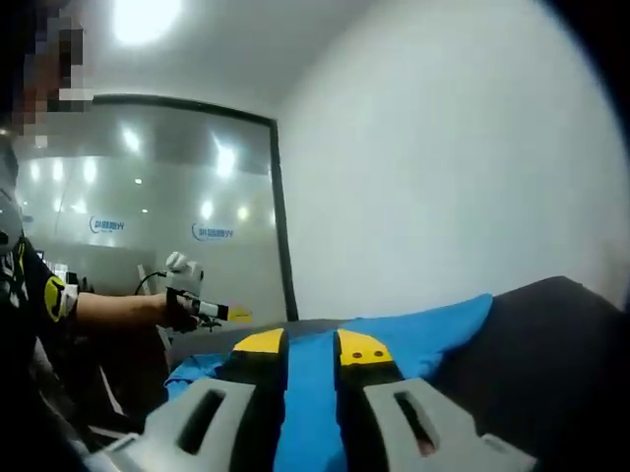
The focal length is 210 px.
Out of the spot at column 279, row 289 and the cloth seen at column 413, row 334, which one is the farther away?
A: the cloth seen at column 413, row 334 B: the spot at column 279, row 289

B: the spot at column 279, row 289

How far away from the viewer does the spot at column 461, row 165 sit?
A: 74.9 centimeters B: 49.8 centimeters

B: 49.8 centimeters

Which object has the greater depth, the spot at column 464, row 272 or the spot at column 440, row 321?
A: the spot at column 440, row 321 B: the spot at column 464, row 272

B: the spot at column 464, row 272

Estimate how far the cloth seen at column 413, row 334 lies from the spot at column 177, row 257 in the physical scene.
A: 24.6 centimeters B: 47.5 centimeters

B: 47.5 centimeters

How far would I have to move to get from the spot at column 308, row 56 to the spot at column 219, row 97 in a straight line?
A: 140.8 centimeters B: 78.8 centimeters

B: 78.8 centimeters

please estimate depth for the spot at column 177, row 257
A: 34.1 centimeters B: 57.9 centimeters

A: 34.1 centimeters

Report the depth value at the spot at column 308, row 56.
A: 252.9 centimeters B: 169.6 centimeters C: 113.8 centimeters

C: 113.8 centimeters

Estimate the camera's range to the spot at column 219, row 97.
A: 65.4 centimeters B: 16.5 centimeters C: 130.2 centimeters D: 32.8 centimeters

C: 130.2 centimeters

